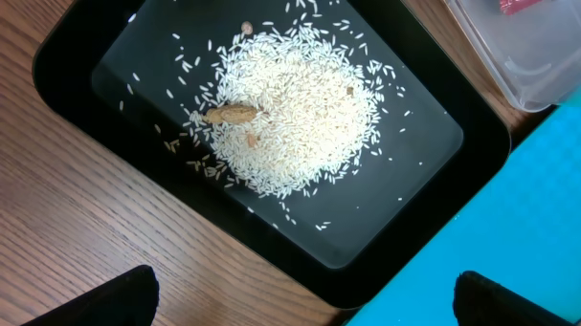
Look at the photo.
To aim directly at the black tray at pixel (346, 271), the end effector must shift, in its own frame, down.
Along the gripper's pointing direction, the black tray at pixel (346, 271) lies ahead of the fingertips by 137 mm.
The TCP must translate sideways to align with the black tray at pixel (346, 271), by 35 mm right.
